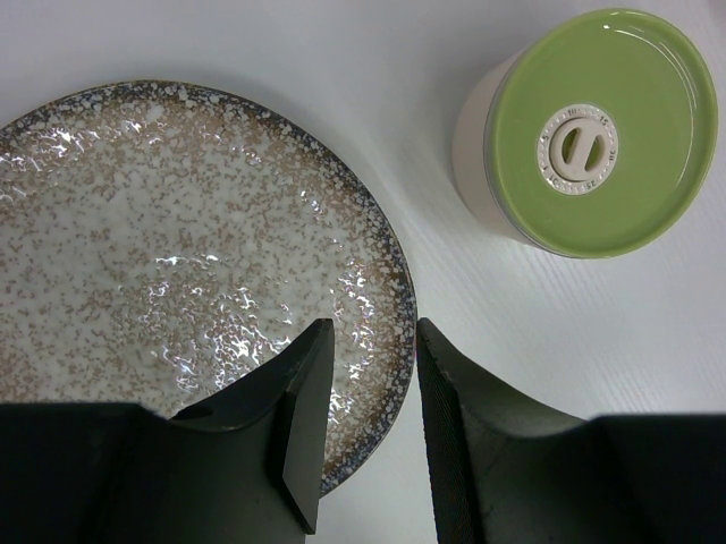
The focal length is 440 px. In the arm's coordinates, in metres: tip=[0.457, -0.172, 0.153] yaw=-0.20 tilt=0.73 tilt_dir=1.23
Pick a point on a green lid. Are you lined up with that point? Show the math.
Green lid: pixel (618, 68)
Going straight down, the gripper lands at: (349, 274)
Error right in the image ~ 0.124 m
Error up in the image ~ 0.103 m
Image right, in the arm's axes = (cos(yaw), sin(yaw)) = (cos(-0.20), sin(-0.20)) = (0.980, -0.199)
Image up, in the arm's axes = (-sin(yaw), cos(yaw)) = (0.199, 0.980)
Move = error right * image right + error up * image up = 0.124 * (0.980, -0.199) + 0.103 * (0.199, 0.980) = (0.142, 0.076) m
New position = tip + move = (0.457, -0.172) + (0.142, 0.076) = (0.599, -0.096) m
Length of the move = sqrt(0.142**2 + 0.076**2) = 0.161 m
Lined up (within 0.02 m)? 0.161 >= 0.02, so no
